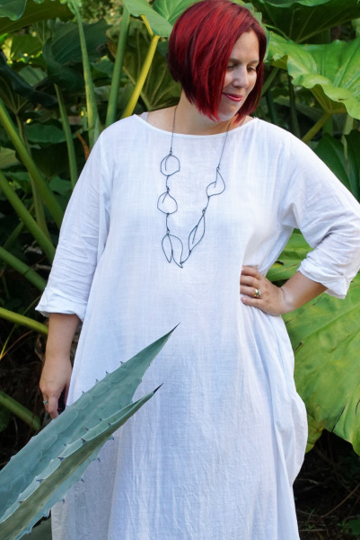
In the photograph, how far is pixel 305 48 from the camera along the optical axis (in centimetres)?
298

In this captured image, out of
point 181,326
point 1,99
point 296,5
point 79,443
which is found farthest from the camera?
point 1,99

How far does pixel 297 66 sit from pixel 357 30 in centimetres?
156

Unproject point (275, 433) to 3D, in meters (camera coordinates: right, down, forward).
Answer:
(0.21, 0.36, 2.11)

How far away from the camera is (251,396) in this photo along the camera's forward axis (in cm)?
206

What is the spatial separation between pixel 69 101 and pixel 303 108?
0.95m

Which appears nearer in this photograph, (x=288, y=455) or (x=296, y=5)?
(x=288, y=455)

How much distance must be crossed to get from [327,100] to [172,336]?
1283 mm

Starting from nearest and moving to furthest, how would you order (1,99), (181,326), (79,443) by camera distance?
(79,443)
(181,326)
(1,99)

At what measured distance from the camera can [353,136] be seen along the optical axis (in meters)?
3.11

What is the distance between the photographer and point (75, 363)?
213 centimetres

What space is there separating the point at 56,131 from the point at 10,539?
2532 mm

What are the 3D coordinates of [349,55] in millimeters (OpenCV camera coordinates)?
(527, -666, 3047)

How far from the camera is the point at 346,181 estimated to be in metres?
3.11

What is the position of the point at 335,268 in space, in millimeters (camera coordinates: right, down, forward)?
(341, -4, 2128)

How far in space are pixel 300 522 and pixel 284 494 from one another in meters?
1.38

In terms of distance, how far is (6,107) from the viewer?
377cm

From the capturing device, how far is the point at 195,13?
2.05 meters

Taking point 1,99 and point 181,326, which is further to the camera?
point 1,99

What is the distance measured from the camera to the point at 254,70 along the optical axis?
2068mm

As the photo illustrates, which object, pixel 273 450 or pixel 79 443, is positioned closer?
pixel 79 443

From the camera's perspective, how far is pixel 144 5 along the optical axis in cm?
267

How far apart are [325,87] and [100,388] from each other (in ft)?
4.01
